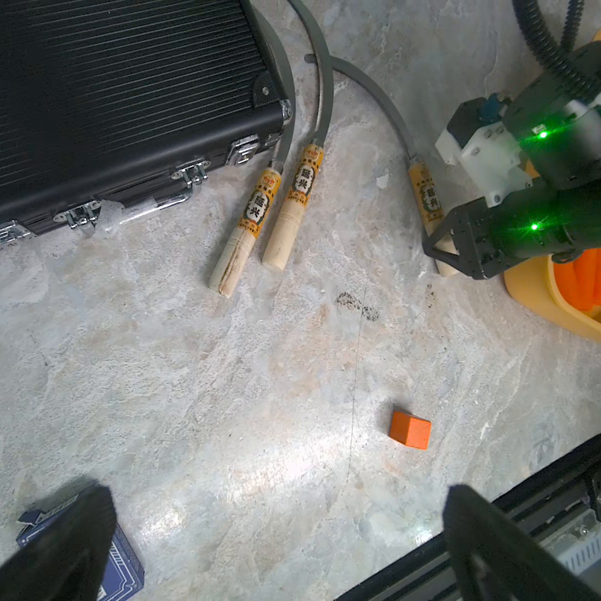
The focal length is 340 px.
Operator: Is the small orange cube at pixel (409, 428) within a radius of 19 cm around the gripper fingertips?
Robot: Nope.
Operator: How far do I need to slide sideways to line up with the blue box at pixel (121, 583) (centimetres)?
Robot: Roughly 13.0 cm to the left.
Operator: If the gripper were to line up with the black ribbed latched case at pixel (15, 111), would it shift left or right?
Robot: left
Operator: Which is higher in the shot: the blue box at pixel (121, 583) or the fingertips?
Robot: In the shot, the fingertips appear higher than the blue box at pixel (121, 583).
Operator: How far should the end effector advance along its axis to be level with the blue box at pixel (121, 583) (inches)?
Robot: Roughly 3.6 in ahead of the tips.
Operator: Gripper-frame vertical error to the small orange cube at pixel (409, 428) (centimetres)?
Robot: In gripper coordinates, the vertical correction needed to align with the small orange cube at pixel (409, 428) is 18.7 cm down.
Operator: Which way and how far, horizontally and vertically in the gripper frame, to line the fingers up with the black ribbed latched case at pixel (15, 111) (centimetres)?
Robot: You'd move 18.1 cm to the left and 9.6 cm up.
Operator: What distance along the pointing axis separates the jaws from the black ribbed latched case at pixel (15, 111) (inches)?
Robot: 8.0 in in the pointing direction.
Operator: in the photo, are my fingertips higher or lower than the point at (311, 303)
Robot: In the photo, the fingertips appear lower than the point at (311, 303).
